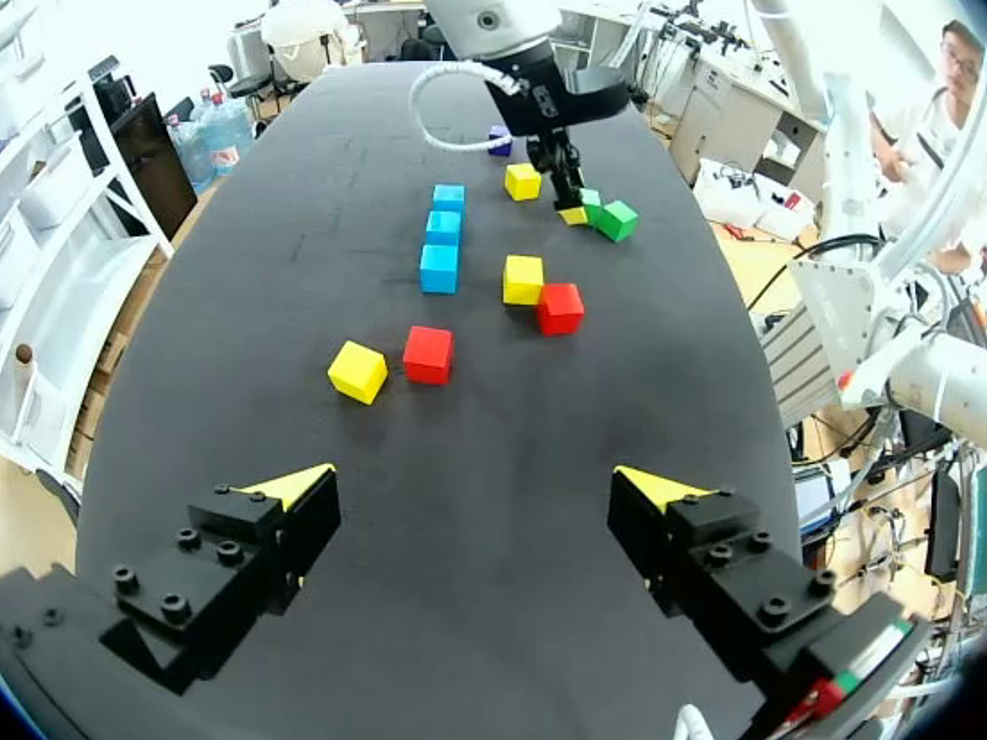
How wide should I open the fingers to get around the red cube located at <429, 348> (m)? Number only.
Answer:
0.032
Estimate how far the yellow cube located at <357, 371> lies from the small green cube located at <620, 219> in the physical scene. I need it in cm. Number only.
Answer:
29.6
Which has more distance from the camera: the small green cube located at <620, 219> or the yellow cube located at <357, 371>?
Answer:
small green cube
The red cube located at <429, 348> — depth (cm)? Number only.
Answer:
26.8
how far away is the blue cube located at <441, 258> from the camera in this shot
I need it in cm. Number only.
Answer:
31.5
